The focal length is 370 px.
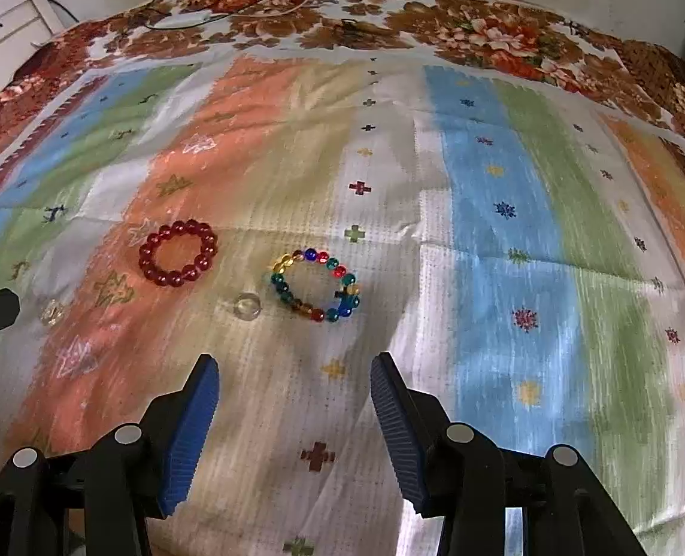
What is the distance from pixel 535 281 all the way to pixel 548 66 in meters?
0.58

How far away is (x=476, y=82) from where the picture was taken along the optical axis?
1.656 feet

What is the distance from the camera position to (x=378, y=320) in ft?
0.84

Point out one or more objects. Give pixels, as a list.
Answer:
- multicolour bracelet [315, 284]

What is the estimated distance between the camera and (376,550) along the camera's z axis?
0.529 feet

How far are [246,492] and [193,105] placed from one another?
47.4 centimetres

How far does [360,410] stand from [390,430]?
4.96 inches

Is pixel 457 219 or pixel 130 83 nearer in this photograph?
pixel 457 219

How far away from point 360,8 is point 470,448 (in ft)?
2.79

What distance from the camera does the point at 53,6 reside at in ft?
2.19

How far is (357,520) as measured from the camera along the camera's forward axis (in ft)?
0.57

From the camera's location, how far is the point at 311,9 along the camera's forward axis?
0.66 metres

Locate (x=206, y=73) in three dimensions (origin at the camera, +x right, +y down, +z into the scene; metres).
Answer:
(-0.212, -0.334, 0.500)

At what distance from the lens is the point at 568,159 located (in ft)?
1.30

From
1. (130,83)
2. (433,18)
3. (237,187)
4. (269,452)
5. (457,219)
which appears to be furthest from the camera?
(433,18)

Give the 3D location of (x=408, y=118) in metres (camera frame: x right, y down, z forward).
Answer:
(0.084, -0.192, 0.413)

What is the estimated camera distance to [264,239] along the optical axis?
297 mm

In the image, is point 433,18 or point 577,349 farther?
point 433,18
